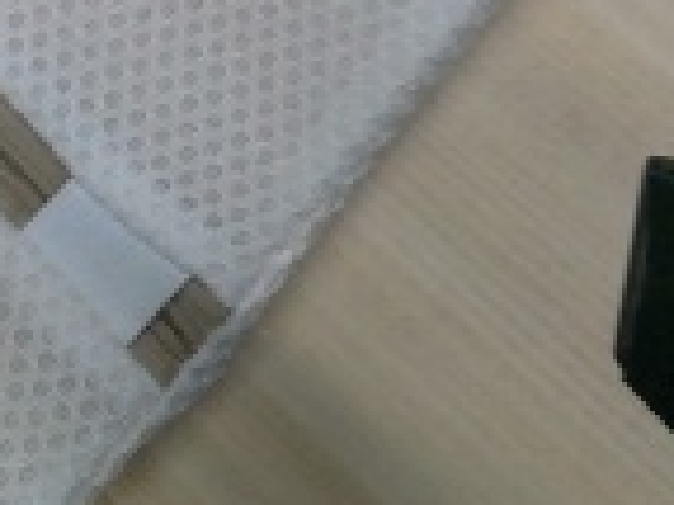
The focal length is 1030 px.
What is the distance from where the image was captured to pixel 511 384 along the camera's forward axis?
0.163 meters

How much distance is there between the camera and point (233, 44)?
16.0cm

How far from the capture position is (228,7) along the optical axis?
161 mm

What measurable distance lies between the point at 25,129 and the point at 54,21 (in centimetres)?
1.8

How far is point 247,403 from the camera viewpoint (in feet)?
0.519

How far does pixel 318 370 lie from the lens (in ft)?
0.524

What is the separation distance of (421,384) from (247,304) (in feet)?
0.094

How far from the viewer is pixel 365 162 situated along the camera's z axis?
0.531 ft

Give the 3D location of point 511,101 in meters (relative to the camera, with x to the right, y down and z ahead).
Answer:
(0.027, -0.024, 0.167)

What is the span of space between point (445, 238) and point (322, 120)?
26mm

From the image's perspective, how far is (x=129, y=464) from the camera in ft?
0.508

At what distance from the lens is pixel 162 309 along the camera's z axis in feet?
0.515

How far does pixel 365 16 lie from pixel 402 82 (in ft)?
0.040

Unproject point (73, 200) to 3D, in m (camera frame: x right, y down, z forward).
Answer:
(-0.041, -0.008, 0.156)

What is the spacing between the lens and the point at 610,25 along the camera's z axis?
0.171 m

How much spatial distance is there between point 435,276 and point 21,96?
7.0 cm

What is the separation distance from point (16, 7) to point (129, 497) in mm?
79

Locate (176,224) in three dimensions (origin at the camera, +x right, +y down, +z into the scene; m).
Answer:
(-0.025, -0.004, 0.158)
